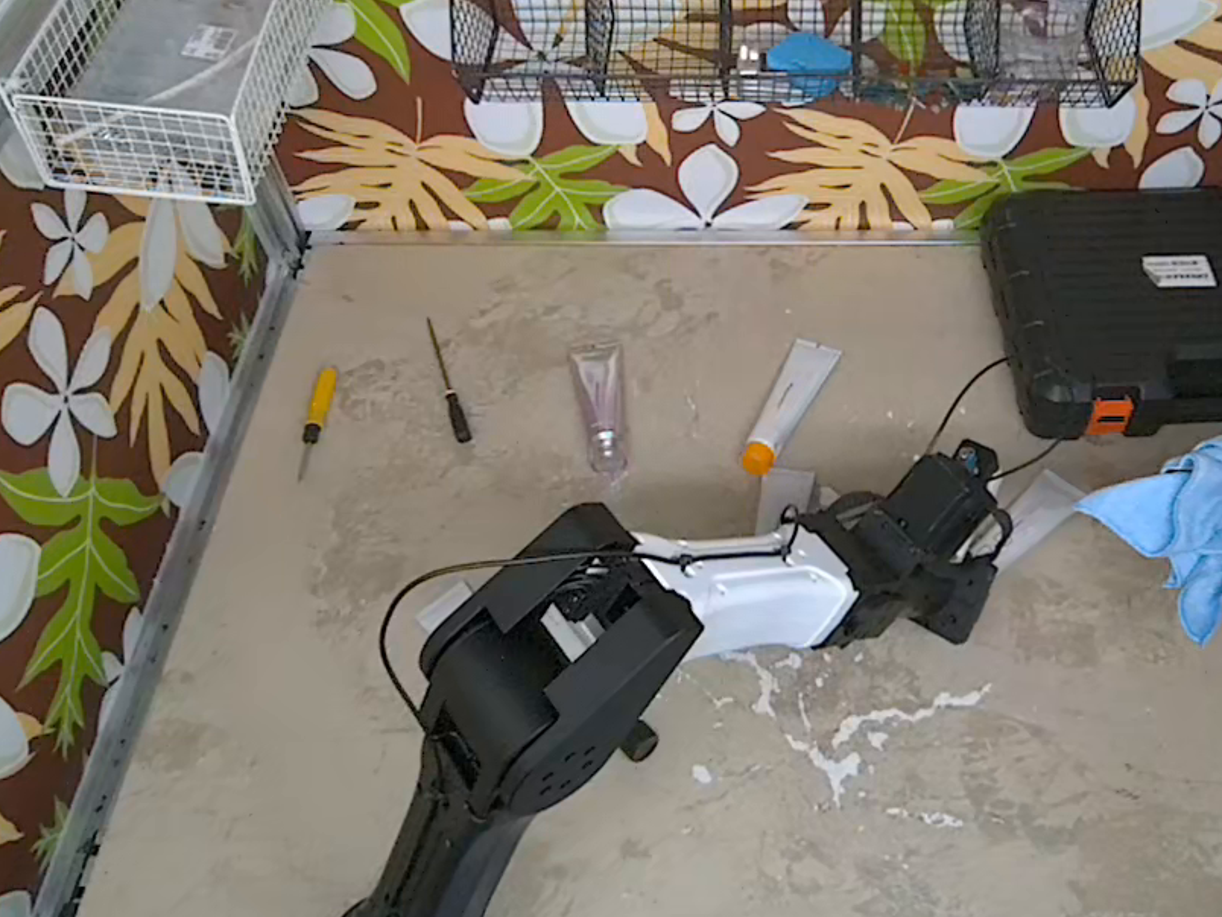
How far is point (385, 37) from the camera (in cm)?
107.2
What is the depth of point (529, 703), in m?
0.524
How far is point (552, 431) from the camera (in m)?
1.075
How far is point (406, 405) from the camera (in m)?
1.094
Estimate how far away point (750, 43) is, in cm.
100.0
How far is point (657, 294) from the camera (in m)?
1.190
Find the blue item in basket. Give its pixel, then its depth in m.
(812, 61), 0.963 m
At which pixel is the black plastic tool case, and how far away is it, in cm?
(1140, 307), 110.2 cm
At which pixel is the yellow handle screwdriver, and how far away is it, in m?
(326, 385), 1.095 m
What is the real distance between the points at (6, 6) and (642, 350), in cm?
59.4
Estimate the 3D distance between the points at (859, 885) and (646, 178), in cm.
72.9
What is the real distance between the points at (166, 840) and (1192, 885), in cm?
77.4
